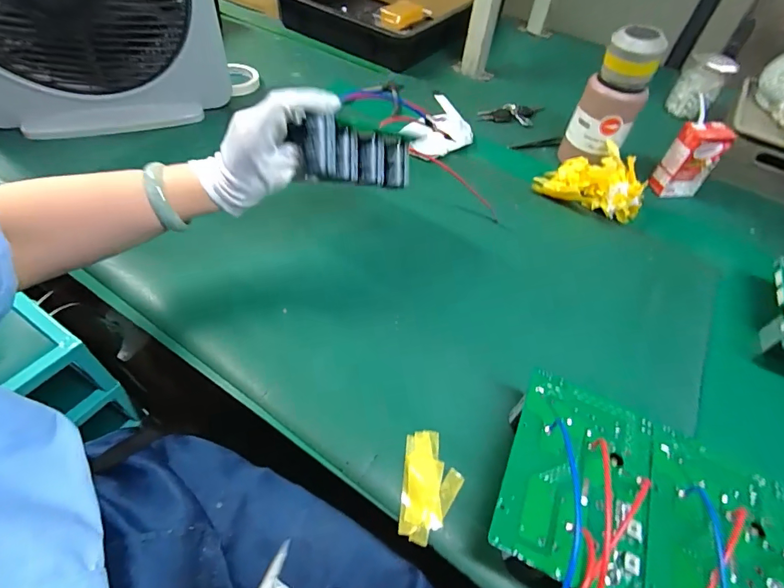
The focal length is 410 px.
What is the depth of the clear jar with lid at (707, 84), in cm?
83.9
